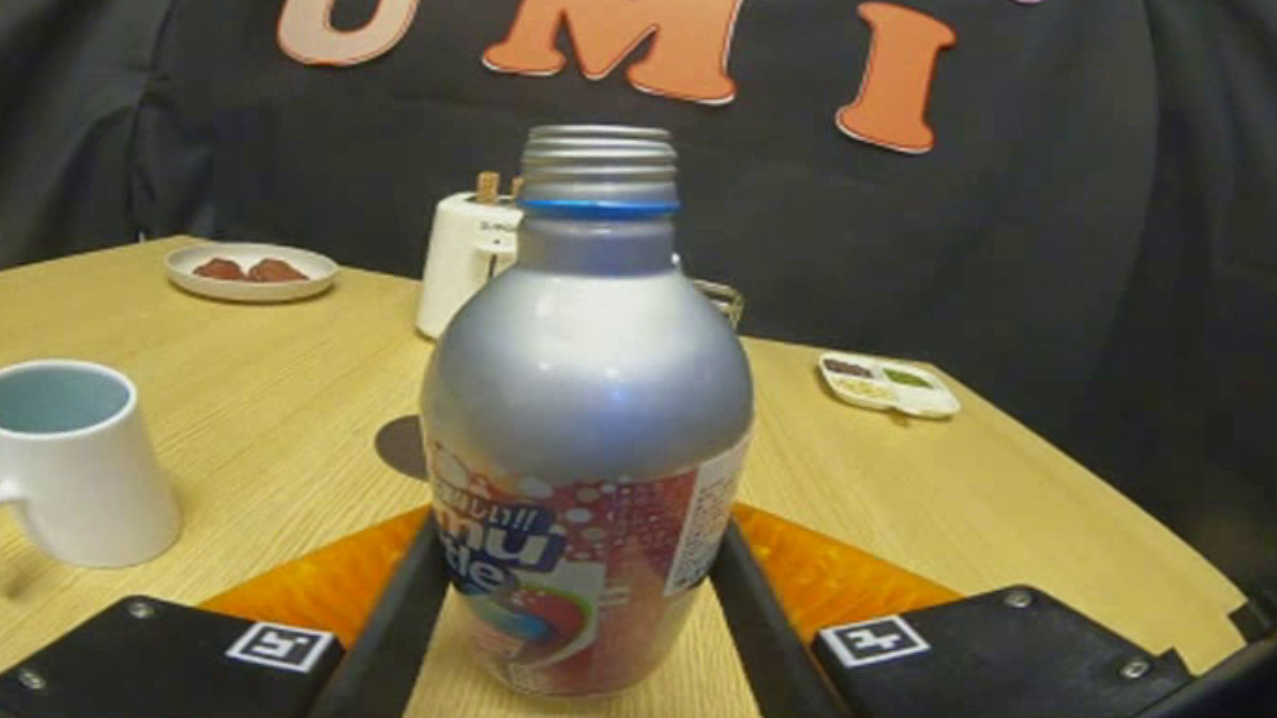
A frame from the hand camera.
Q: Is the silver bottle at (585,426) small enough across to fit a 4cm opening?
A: No
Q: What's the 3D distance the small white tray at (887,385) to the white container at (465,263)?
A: 49.5cm
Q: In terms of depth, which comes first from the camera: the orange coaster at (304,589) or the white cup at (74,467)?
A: The orange coaster
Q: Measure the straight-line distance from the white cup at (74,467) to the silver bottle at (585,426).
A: 20.1cm
